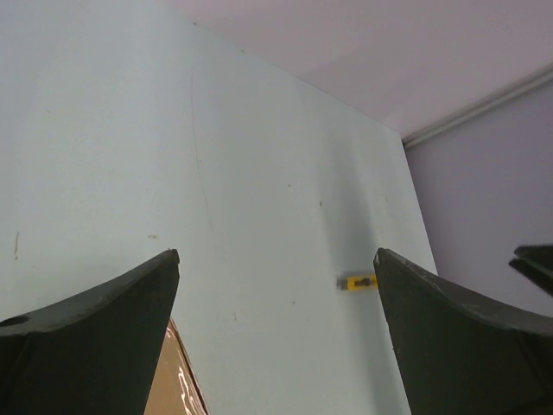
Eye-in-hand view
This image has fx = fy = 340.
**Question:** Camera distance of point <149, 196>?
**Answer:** Looking through the camera, point <149, 196> is about 15.5 inches away.

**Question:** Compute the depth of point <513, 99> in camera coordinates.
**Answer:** Point <513, 99> is at a depth of 32.6 inches.

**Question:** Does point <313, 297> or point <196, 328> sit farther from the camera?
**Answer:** Ranking point <313, 297> and point <196, 328> by depth, the farther comes out as point <313, 297>.

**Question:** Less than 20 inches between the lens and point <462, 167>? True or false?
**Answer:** false

